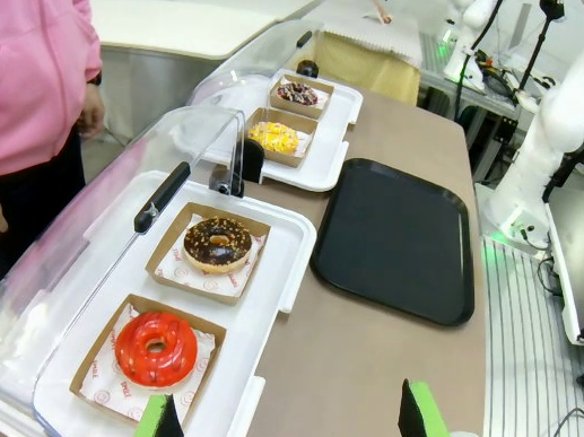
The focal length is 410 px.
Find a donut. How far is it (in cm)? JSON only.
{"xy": [156, 347], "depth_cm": 44.8}
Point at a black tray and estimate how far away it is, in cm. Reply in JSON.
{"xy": [394, 239], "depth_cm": 65.3}
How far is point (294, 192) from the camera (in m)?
0.694
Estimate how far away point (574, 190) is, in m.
0.936
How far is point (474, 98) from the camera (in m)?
1.586
